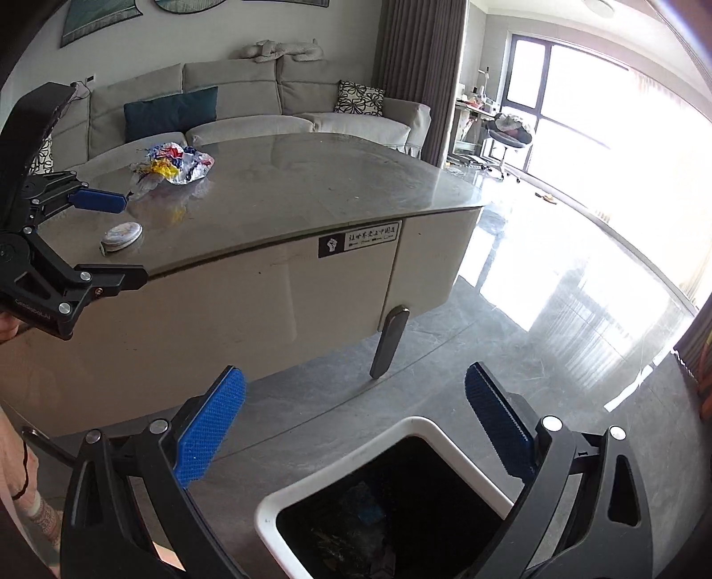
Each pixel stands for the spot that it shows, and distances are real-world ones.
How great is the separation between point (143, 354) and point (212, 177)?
1.025 ft

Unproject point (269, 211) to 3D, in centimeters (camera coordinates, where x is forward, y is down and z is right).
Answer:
(29.8, -9.5, -10.0)

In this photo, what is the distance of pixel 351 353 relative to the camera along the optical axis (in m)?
0.66

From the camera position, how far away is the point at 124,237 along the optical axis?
8.43 inches

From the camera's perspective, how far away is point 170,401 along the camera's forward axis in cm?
31.2

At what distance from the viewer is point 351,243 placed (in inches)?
12.71

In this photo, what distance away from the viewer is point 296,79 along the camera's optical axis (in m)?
1.57

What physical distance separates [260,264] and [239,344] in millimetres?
121

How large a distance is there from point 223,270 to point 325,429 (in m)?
0.40

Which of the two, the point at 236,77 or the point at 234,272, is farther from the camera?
the point at 236,77

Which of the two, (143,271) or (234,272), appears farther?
(234,272)

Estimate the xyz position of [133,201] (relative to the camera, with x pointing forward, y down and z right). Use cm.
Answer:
(31.2, -14.7, -35.9)

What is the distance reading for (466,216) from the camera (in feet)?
1.36

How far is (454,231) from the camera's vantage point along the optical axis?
1.393ft

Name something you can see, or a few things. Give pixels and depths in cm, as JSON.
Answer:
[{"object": "white bin", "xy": [285, 503], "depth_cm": 17.7}]

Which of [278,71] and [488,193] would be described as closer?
[278,71]

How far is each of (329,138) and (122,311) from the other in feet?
2.44

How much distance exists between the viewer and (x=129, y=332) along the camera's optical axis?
0.21m
